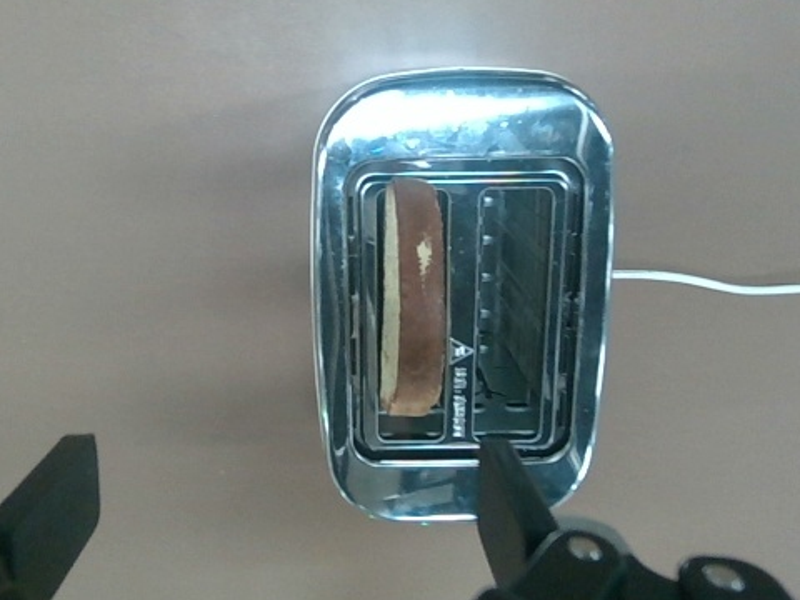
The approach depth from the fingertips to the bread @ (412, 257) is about 11 centimeters.
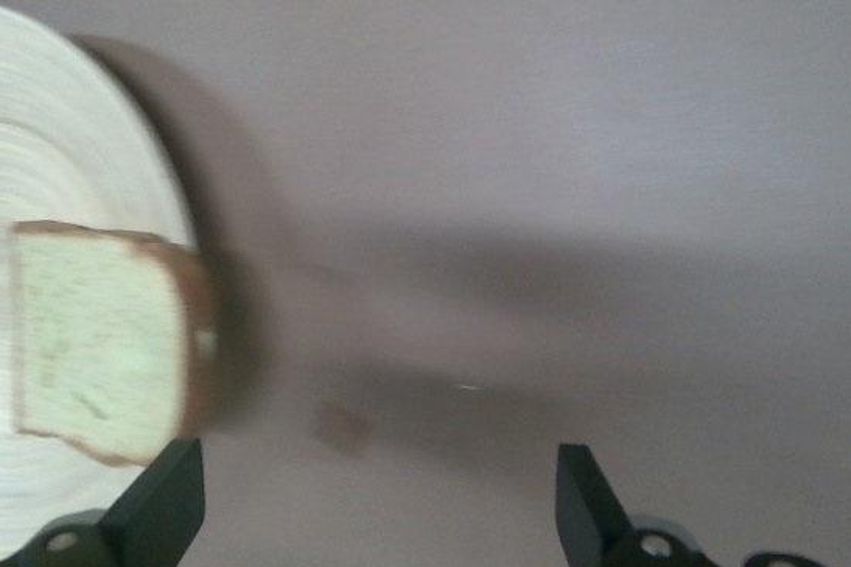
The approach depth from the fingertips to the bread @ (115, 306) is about 12 centimeters.
